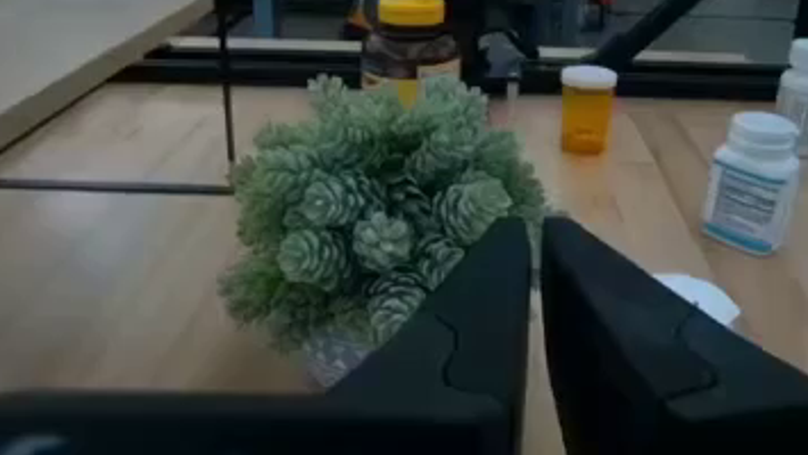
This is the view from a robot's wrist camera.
<question>If the robot collected items in top-down order as shown in the photo, which of the cap at (408, 7) or the white-capped bottle at (756, 164) would be collected earlier?
A: the cap
B: the white-capped bottle</question>
<answer>A</answer>
<question>When pixel columns are numbered from the right, which object has the smaller column index, the cap at (408, 7) or the white-capped bottle at (756, 164)?
A: the white-capped bottle
B: the cap</question>
<answer>A</answer>
<question>If this photo were mirrored horizontally, would the white-capped bottle at (756, 164) appear to the right or left of the cap at (408, 7)?
A: left
B: right</question>
<answer>A</answer>
